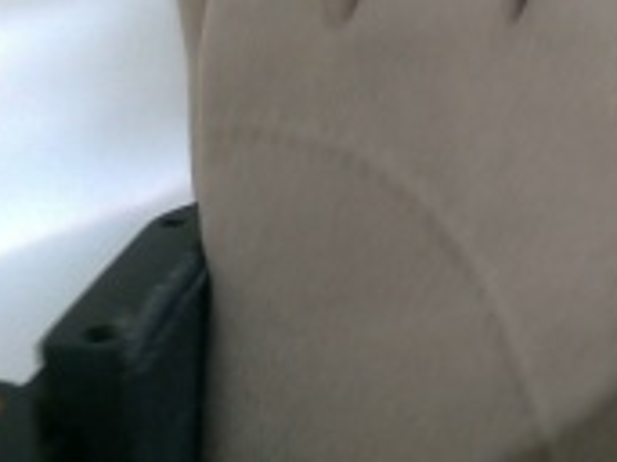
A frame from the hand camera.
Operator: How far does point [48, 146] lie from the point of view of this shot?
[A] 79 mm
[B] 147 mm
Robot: B
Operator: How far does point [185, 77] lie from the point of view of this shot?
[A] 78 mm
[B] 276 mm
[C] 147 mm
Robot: C
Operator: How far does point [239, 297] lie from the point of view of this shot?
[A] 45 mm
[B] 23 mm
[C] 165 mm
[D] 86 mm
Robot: D
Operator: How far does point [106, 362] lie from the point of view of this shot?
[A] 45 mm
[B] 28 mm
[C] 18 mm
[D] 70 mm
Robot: D
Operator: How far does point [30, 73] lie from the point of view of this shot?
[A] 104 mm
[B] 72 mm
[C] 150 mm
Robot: C
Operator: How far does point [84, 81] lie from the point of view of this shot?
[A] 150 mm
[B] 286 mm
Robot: A
